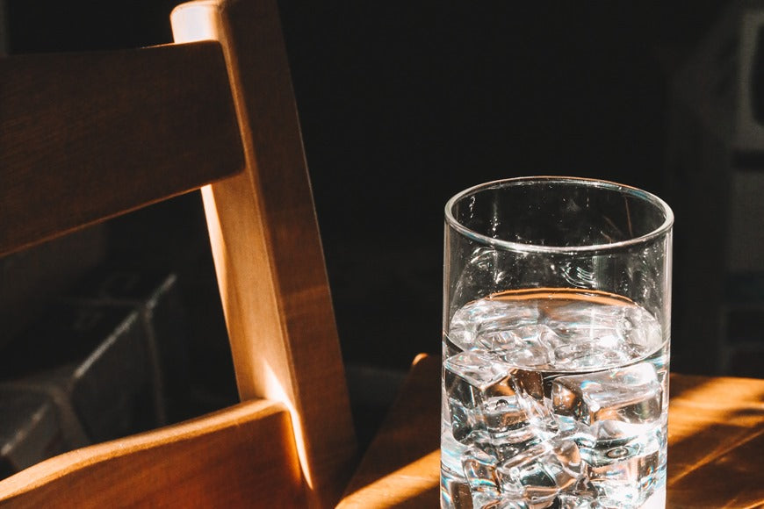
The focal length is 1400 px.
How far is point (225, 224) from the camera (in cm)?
54.4
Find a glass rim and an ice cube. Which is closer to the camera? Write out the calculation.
Glass rim: at (559, 179), depth ≈ 48.4 cm
Ice cube: at (609, 396), depth ≈ 43.3 cm
Depths: 43.3 < 48.4
Closer to the camera: ice cube
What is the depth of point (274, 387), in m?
0.55
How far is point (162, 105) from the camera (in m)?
0.49
